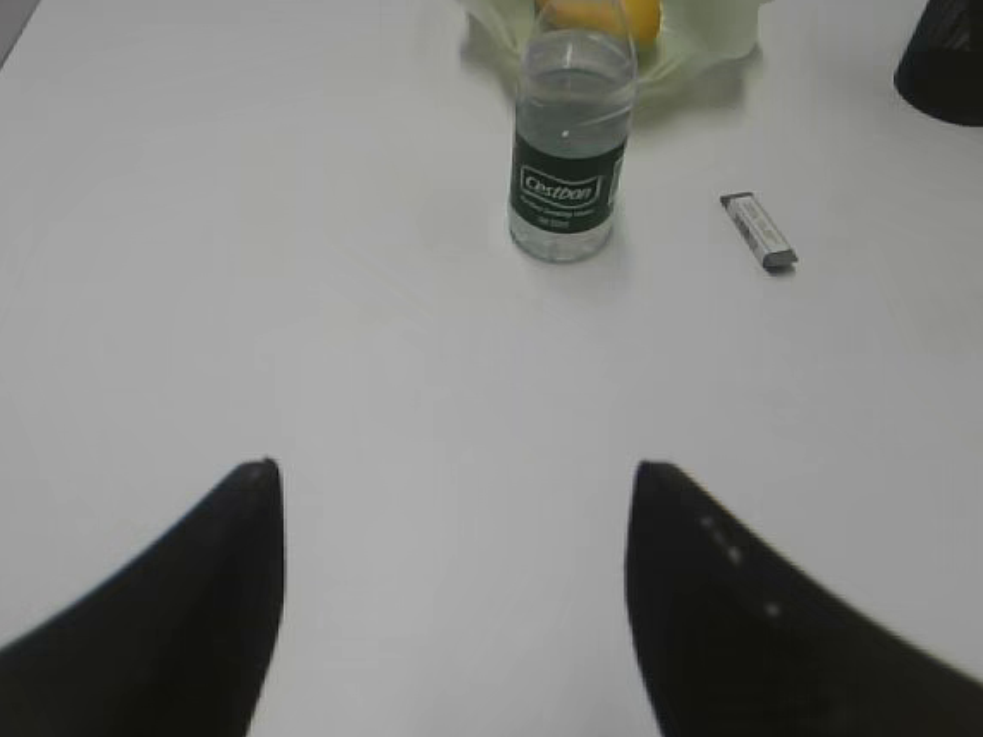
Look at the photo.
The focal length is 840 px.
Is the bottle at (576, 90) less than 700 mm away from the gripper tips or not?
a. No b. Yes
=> b.
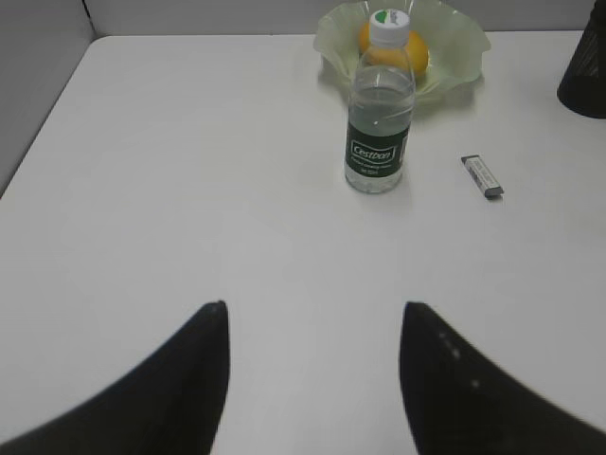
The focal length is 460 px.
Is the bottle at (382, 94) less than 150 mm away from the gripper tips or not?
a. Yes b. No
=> b.
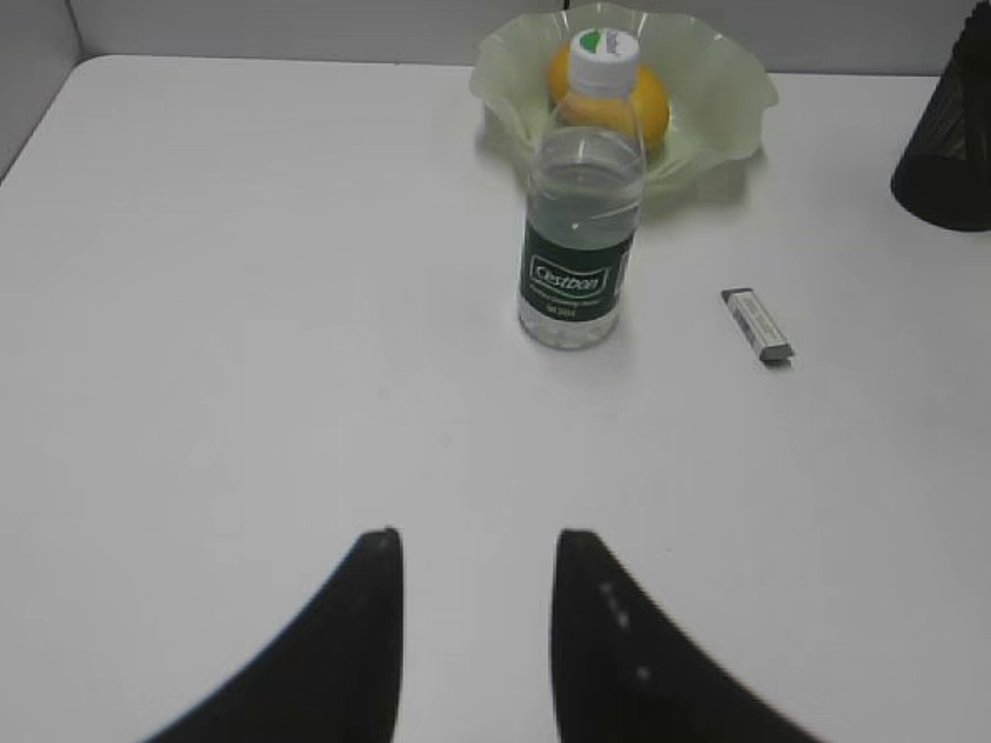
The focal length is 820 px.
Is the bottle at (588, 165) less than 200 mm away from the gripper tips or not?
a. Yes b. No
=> b.
